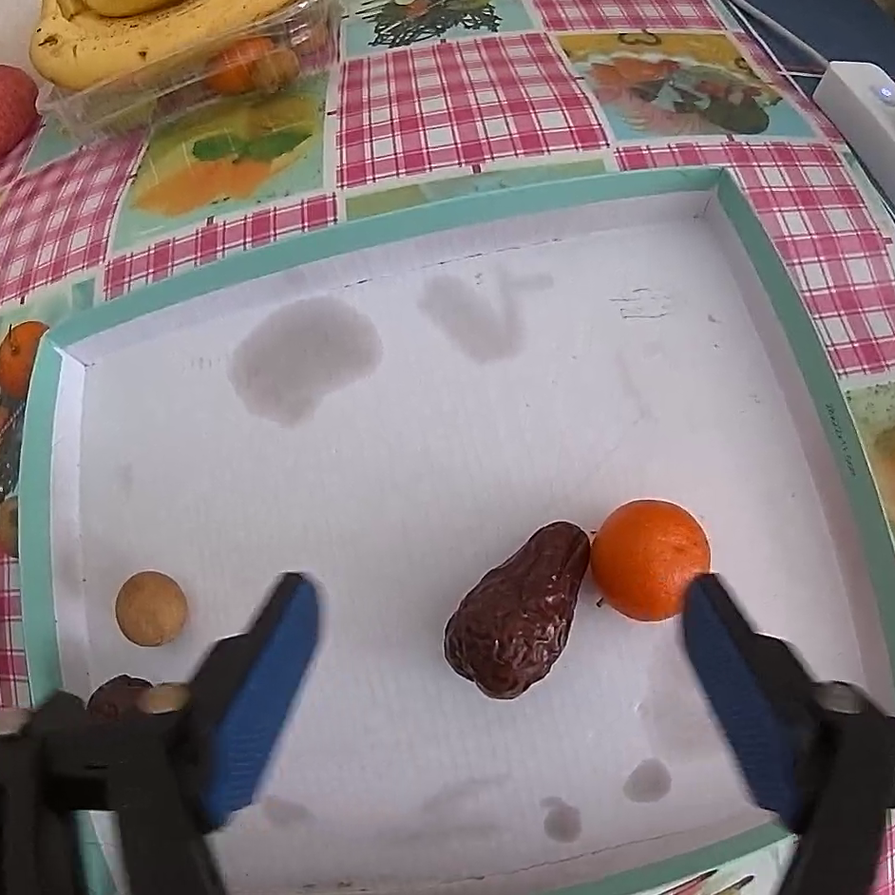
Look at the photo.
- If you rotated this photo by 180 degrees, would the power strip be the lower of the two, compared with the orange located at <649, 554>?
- yes
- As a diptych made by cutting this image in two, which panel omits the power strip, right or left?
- left
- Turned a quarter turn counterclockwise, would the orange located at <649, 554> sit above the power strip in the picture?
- no
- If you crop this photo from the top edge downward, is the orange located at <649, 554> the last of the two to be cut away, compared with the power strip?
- yes
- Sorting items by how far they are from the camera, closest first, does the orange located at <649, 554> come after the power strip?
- no
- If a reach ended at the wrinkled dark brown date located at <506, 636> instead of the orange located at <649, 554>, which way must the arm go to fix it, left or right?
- right
